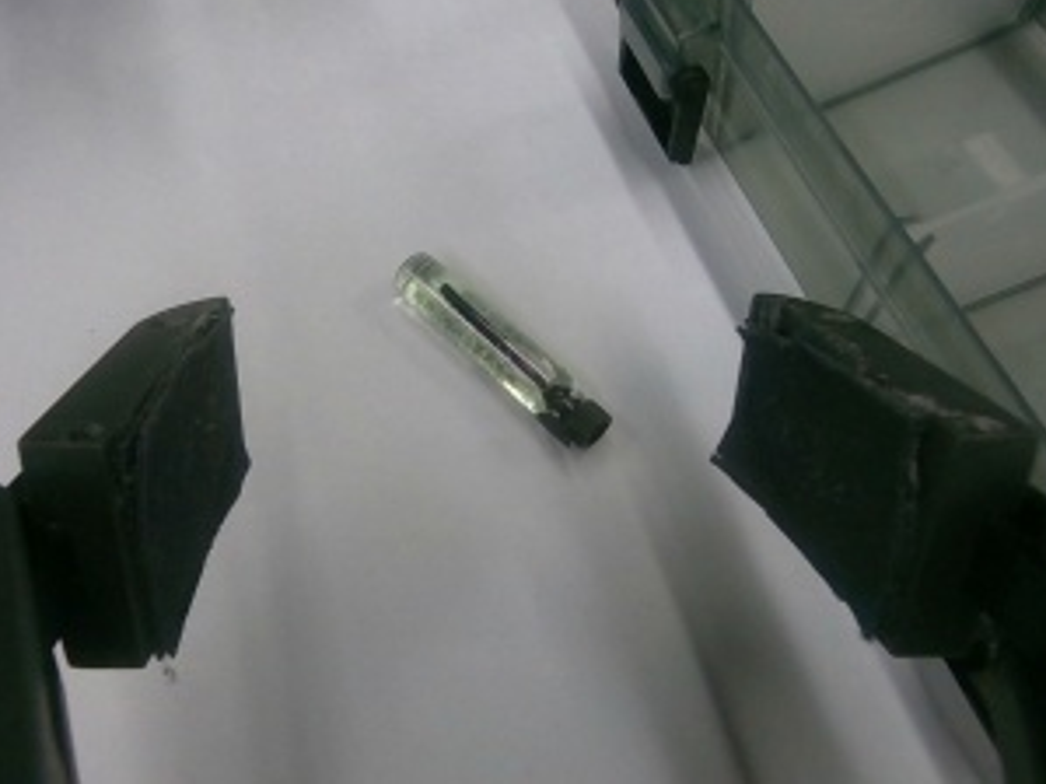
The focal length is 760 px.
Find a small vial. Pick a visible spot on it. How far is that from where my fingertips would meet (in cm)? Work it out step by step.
Where the fingertips would meet: at (492, 408), depth ≈ 11.2 cm
Small vial: at (435, 295), depth ≈ 14.7 cm
Ahead = object depth - fingertip depth = 14.7 - 11.2 = 3.5 cm
Right of the fingertips ≈ -0.8 cm
Down from the fingertips ≈ -2.0 cm
Distance = √(ahead² + right² + down²) = √(3.5² + (-0.8)² + (-2.0)²) = 4.1 cm
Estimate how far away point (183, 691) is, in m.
0.141
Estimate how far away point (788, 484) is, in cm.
9.0
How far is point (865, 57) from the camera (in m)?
0.140
